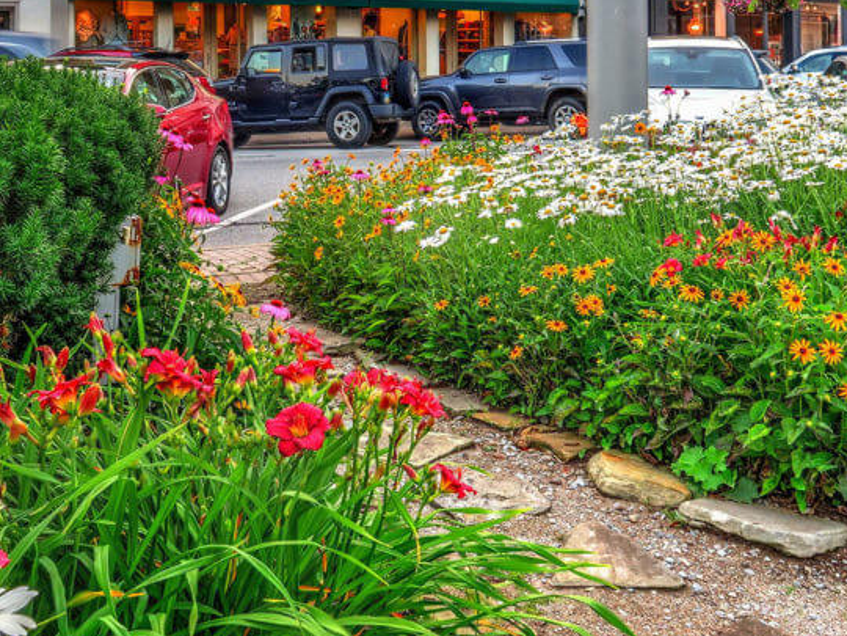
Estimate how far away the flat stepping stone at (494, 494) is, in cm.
422.7
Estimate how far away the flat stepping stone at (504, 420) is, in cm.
500.0
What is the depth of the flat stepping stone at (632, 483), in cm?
432.0
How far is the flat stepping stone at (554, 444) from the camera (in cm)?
473.0
